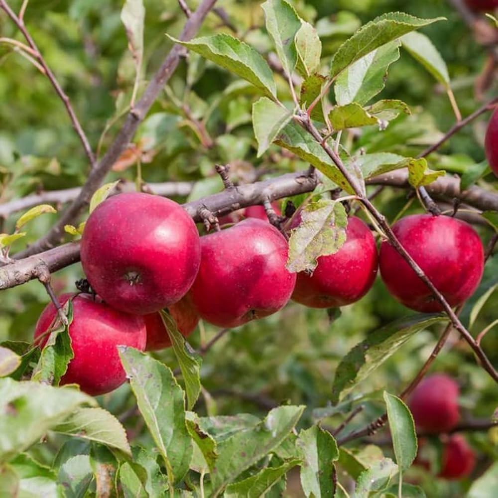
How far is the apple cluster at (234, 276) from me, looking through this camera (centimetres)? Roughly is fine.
77 cm
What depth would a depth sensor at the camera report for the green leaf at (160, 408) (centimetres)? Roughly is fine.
69 cm
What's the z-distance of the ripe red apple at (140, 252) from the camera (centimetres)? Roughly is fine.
73 cm
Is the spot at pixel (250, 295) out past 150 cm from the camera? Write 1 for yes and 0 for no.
0
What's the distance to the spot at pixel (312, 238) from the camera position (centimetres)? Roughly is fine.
73 cm
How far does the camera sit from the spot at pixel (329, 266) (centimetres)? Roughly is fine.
81 cm
